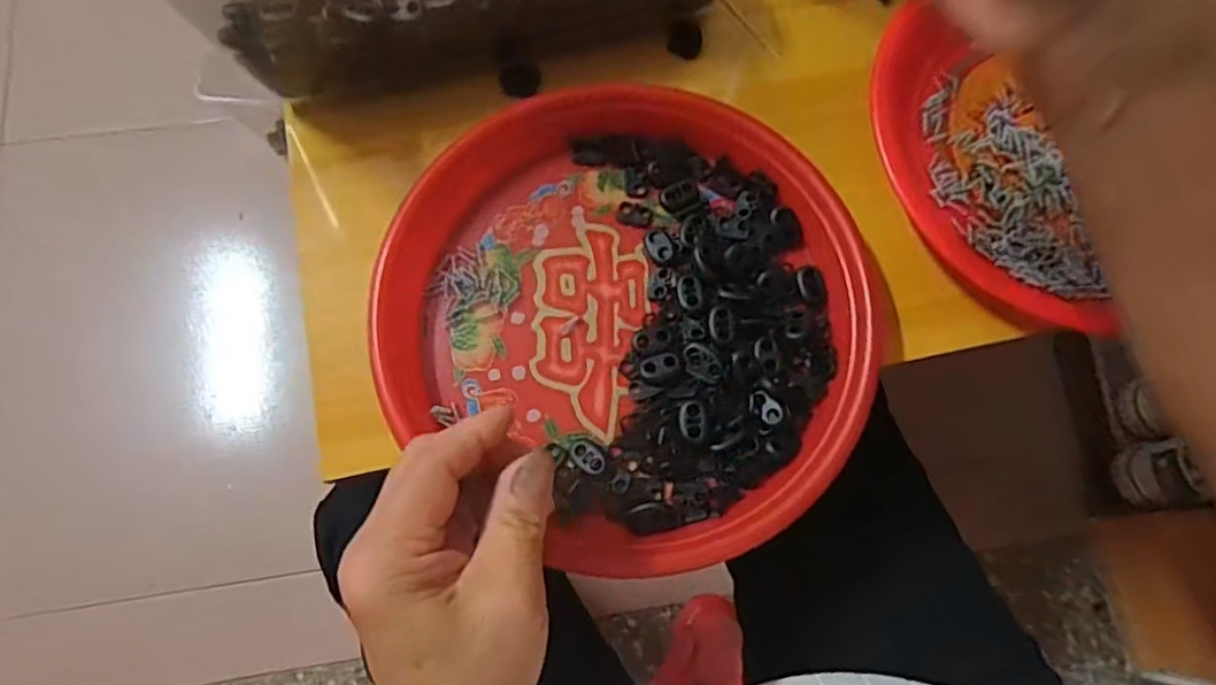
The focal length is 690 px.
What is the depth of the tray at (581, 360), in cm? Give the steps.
Endpoints: (370, 331), (882, 331)
True size ≈ 25.3 cm
Size in the image = 882 - 370 = 512 px
Depth = focal length · true size / size in the image = 690 · 25.3 / 512 = 34.1 cm
